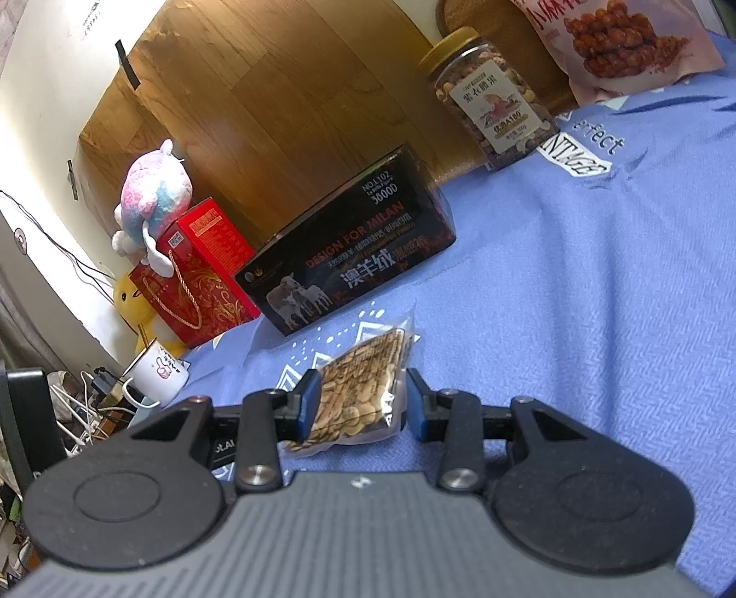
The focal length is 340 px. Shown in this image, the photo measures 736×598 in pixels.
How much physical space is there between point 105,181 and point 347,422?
0.74 m

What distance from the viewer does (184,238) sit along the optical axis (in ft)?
1.48

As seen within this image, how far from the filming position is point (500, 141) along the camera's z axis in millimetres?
315

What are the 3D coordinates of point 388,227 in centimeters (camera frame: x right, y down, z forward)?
(2.2, -5.5, 26.9)

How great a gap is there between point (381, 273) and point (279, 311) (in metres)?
0.11

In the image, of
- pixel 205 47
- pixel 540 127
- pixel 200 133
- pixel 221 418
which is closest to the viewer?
pixel 221 418

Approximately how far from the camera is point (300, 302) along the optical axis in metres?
0.32

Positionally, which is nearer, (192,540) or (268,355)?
(192,540)

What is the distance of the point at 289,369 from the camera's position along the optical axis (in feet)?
0.92

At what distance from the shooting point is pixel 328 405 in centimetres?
18.0

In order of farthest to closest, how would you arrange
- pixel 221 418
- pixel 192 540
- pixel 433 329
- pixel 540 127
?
pixel 540 127
pixel 433 329
pixel 221 418
pixel 192 540

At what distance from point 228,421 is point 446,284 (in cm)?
16.7

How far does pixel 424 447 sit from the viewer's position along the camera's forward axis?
0.14 meters

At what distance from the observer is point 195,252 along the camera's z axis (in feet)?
1.51

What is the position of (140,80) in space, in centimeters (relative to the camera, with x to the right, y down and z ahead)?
(-39.1, -38.7, 42.4)

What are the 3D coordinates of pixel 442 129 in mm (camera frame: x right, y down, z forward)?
(112, -227, 415)

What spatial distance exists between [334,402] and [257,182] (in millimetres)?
442

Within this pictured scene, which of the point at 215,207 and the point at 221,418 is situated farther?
the point at 215,207

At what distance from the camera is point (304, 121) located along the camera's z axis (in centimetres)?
44.0

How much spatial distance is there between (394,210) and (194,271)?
1.175ft

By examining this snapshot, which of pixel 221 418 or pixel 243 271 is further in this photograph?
pixel 243 271

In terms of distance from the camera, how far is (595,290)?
123 mm

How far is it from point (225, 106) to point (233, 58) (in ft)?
0.26
